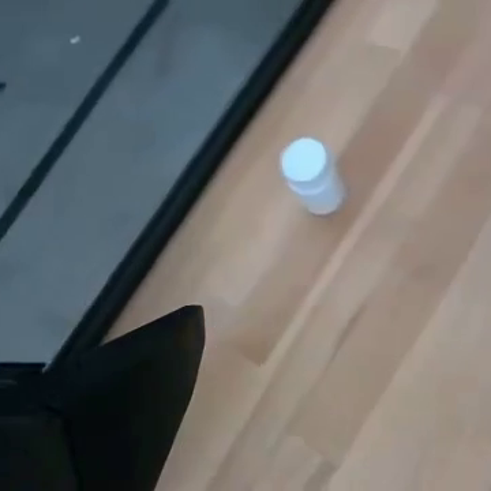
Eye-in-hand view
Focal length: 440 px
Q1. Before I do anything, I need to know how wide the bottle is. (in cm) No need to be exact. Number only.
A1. 4

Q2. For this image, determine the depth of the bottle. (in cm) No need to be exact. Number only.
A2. 34

